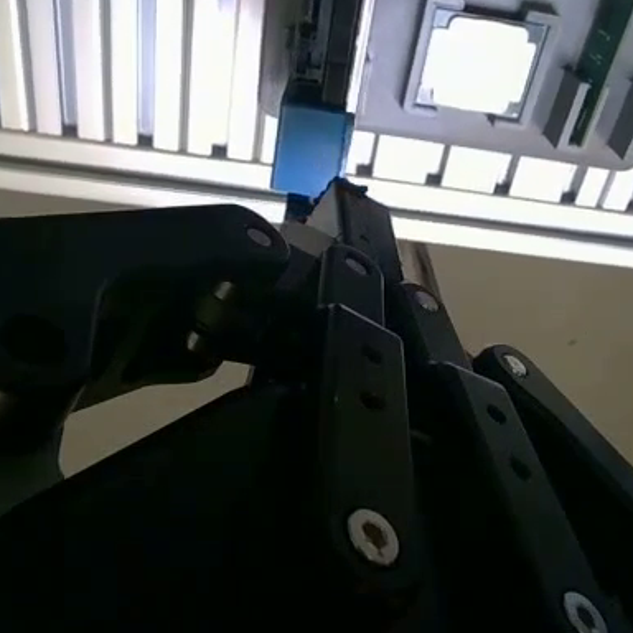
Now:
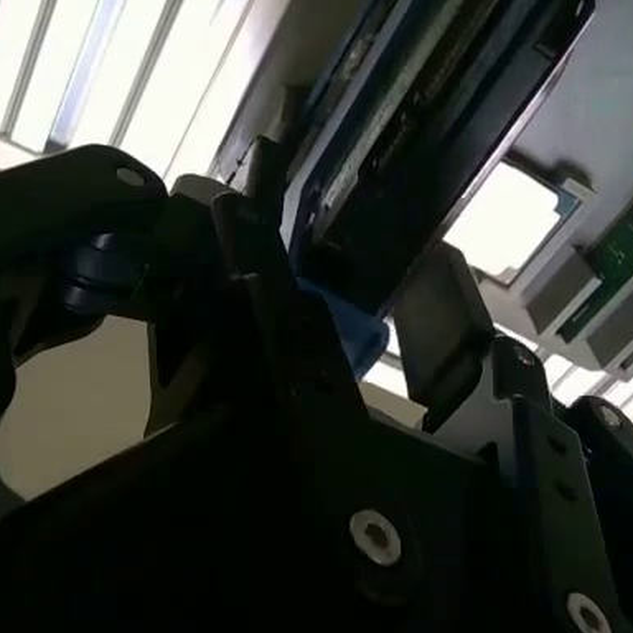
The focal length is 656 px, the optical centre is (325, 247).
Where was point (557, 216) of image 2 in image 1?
[534, 46]
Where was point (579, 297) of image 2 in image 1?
[575, 105]
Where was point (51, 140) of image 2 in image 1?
[141, 134]
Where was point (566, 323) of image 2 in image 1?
[573, 132]
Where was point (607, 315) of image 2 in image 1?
[615, 115]
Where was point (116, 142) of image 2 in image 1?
[185, 116]
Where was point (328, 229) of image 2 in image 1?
[290, 71]
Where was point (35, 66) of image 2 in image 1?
[112, 81]
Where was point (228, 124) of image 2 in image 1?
[258, 71]
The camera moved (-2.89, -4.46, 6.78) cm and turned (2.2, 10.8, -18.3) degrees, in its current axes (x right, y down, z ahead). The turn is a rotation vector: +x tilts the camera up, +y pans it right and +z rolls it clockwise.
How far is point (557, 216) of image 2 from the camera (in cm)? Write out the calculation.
Match in image 1: (534, 46)
Lens distortion: small
Without the rotation = (534, 46) rotated by (-2.2, -10.8, 18.3) degrees = (450, 134)
Parallax in x = 450 - 557 = -107 px
Pixels from centre = 450 - 325 = 125 px
Depth = (focal length * move right - pixels from centre * move ahead) / parallax = (656 * (-2.89) - 125 * 6.78) / (-107) = (-1895.84 - 847.5) / (-107) = -2743.34 / (-107) = 25.6 cm
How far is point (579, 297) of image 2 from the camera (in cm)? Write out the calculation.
Match in image 1: (575, 105)
Lens distortion: small
Without the rotation = (575, 105) rotated by (-2.2, -10.8, 18.3) degrees = (468, 199)
Parallax in x = 468 - 579 = -111 px
Pixels from centre = 468 - 325 = 143 px
Depth = (focal length * move right - pixels from centre * move ahead) / parallax = (656 * (-2.89) - 143 * 6.78) / (-111) = (-1895.84 - 969.54) / (-111) = -2865.38 / (-111) = 25.8 cm
